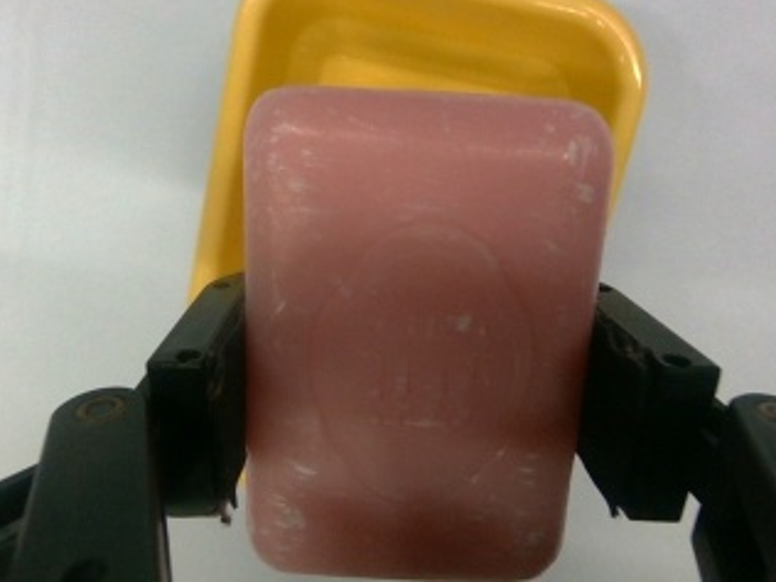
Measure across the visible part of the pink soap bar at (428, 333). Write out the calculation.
Real span ≈ 4.5 cm
Endpoints: (248, 330), (587, 336)
Span in the image = √((587 − 248)² + (336 − 330)²) = 339 px
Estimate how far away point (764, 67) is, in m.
0.146
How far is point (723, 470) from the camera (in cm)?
6.2
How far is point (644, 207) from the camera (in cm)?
15.4
